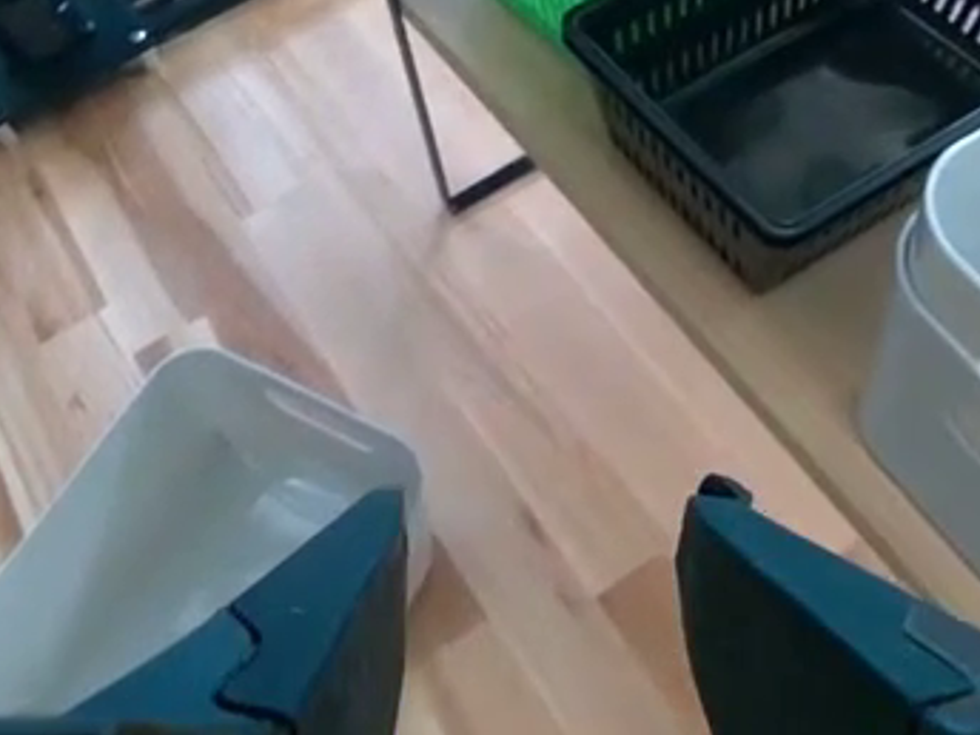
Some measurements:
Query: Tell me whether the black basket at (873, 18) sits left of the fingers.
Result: No
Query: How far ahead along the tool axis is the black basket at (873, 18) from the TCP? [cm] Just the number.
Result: 29.7
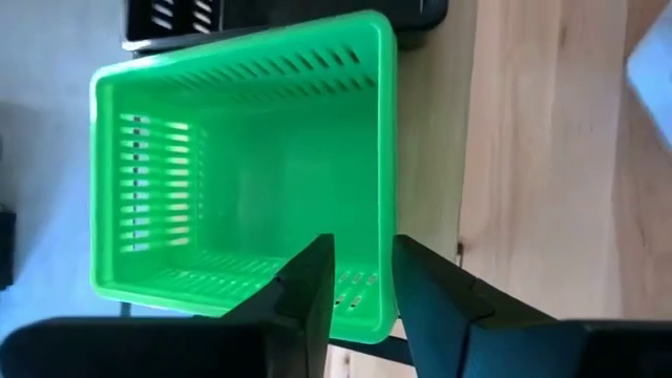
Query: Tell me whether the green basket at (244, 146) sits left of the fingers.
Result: Yes
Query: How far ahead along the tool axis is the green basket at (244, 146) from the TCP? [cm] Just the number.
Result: 12.2
